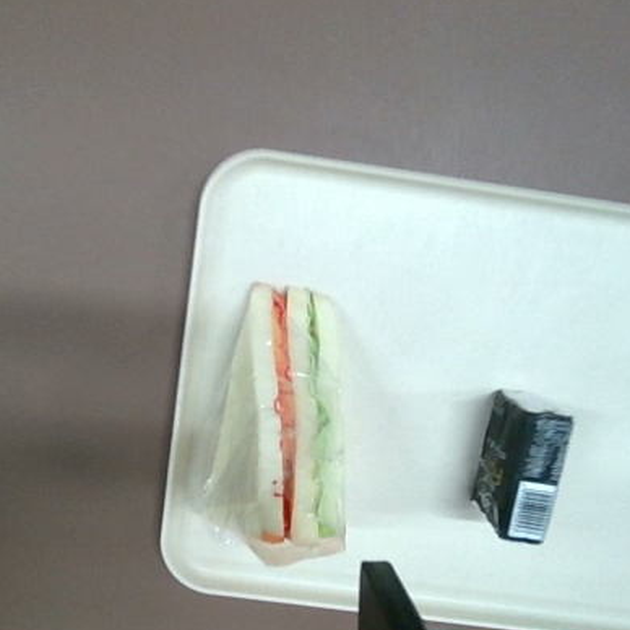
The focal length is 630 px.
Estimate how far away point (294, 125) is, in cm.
34.9
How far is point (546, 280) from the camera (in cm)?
36.3
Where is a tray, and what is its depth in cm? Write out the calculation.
Pixel: (419, 275)
Opposite edges: (457, 624), (511, 189)
Apparent size = √((511 - 457)² + (624 - 189)²) = 438 px
Actual size ≈ 27.0 cm
Depth = focal length · actual size / apparent size = 630 · 27.0 / 438 = 38.8 cm
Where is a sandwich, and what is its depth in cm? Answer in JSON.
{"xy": [299, 421], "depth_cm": 31.0}
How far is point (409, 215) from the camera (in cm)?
35.6
